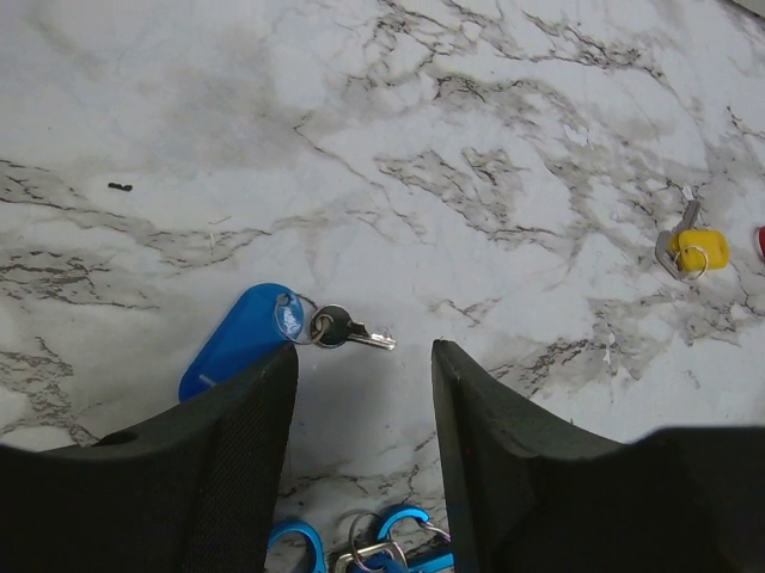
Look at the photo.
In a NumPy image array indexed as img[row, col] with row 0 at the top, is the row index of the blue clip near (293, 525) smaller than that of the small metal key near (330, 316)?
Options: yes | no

no

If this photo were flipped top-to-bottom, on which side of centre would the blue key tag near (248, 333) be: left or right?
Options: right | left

left

